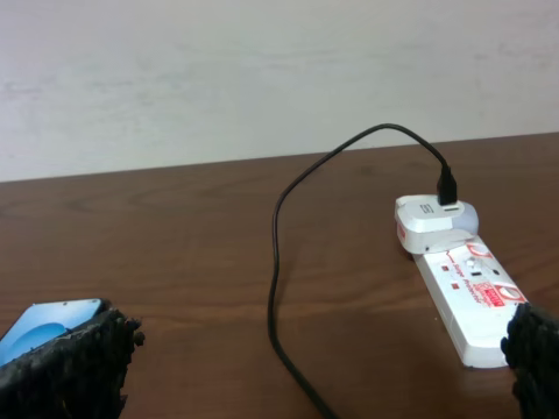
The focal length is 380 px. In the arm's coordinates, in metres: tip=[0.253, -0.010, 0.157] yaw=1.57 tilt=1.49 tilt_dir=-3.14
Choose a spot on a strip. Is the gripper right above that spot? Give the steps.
Strip: at (466, 290)
Spot straight below the gripper: below the picture
Error right in the picture: about 0.108 m
Error up in the picture: about 0.161 m
Picture right, in the arm's axes = (cos(yaw), sin(yaw)) = (cos(1.57), sin(1.57)) = (0.001, 1.000)
Picture up, in the arm's axes = (-sin(yaw), cos(yaw)) = (-1.000, 0.001)
Move = error right * picture right + error up * picture up = 0.108 * (0.001, 1.000) + 0.161 * (-1.000, 0.001) = (-0.161, 0.108) m
Goal = tip + move = (0.253, -0.010) + (-0.161, 0.108) = (0.092, 0.098) m
Distance to move = sqrt((-0.161)^2 + 0.108^2) = 0.194 m
Lined up (within 0.02 m)? 0.194 >= 0.02, so no
